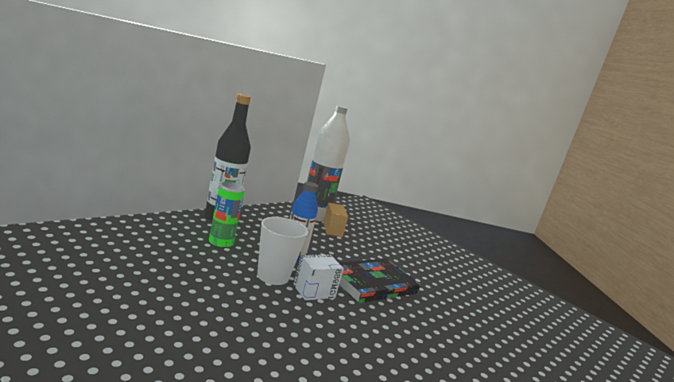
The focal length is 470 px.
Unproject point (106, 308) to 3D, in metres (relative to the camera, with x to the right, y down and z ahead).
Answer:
(-0.351, 0.179, 0.721)

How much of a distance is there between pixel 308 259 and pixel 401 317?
0.214m

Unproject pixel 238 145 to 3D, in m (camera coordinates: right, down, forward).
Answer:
(-0.223, -0.103, 1.067)

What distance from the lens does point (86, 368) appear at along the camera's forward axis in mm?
599

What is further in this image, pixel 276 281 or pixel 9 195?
pixel 9 195

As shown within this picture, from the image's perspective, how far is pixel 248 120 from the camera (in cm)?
159.8

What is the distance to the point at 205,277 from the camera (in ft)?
2.872

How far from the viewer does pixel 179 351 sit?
2.204 ft

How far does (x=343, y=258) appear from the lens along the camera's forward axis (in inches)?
43.62

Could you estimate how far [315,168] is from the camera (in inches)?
49.64

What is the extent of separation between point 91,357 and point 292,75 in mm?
1224

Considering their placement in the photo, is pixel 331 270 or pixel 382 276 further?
pixel 382 276

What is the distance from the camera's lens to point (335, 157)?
1242 millimetres

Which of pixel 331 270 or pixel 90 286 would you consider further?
pixel 331 270

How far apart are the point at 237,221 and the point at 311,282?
0.229 meters

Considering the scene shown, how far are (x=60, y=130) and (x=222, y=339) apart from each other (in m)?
0.806

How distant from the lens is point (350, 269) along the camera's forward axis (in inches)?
39.67
